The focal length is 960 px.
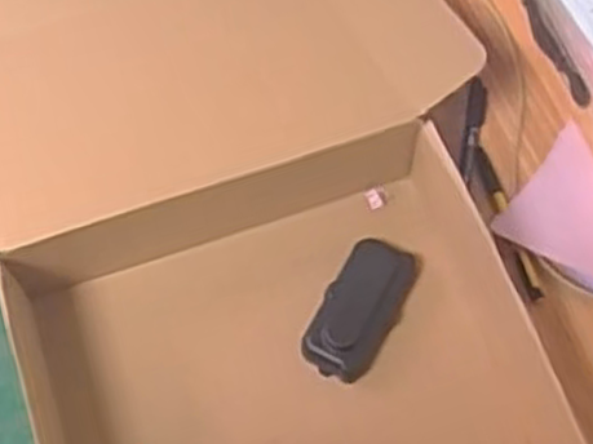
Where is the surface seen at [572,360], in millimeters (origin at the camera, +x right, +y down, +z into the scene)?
(201, 101, 703)

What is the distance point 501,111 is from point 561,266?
146 millimetres

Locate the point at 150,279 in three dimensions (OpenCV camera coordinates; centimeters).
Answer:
(-11.1, 4.4, 72.7)

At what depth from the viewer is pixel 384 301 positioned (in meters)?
0.70

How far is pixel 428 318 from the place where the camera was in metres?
0.71

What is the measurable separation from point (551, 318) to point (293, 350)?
19.3cm

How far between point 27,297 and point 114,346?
7.6cm

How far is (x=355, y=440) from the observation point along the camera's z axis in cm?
67.9

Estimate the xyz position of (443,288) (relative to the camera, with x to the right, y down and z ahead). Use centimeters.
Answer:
(11.0, 5.0, 71.9)

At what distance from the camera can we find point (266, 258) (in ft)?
2.40

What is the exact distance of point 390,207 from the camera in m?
0.75

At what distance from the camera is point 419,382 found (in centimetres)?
69.2

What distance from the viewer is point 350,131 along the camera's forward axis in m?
0.71

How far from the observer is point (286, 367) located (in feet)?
2.30

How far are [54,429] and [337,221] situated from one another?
10.28 inches

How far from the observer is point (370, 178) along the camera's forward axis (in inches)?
29.97

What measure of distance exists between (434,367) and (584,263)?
0.14m
